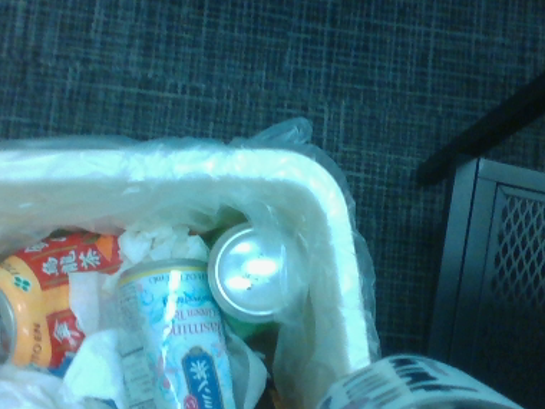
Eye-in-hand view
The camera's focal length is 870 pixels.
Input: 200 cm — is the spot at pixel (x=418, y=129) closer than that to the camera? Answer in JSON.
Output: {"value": true}
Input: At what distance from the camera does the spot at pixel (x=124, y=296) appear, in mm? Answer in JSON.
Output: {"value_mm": 516}
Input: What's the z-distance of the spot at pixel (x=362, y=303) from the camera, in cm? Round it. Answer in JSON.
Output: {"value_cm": 46}
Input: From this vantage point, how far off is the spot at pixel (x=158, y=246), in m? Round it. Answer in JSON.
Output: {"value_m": 0.54}
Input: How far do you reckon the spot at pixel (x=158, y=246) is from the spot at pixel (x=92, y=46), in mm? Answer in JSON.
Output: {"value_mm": 360}
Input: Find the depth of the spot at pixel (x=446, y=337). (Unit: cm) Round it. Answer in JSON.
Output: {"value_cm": 74}
